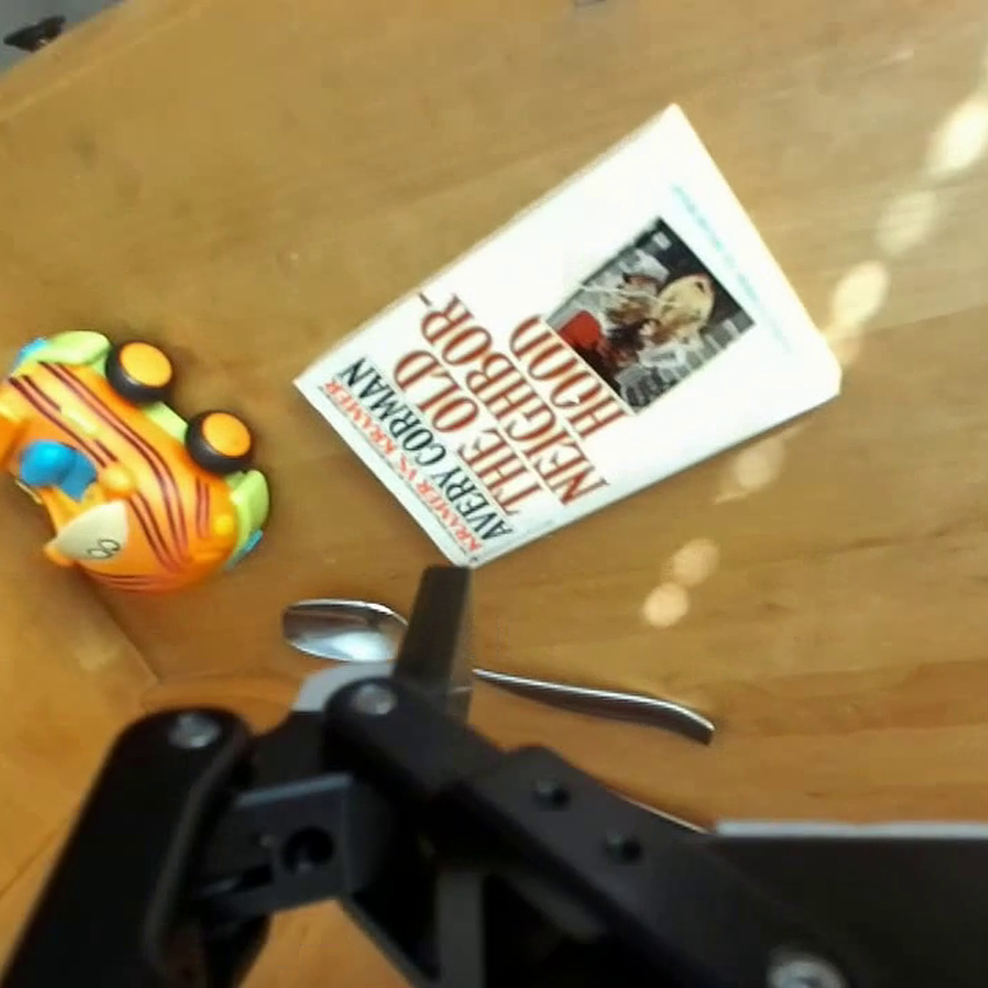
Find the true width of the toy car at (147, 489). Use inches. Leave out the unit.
3.2
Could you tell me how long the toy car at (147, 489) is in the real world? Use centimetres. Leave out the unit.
11.9
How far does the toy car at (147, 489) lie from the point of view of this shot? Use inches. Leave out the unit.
16.2
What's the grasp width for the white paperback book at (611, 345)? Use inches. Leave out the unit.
4.3
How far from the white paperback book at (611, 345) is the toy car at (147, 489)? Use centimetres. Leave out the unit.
20.3
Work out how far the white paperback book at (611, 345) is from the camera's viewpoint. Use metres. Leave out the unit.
0.349
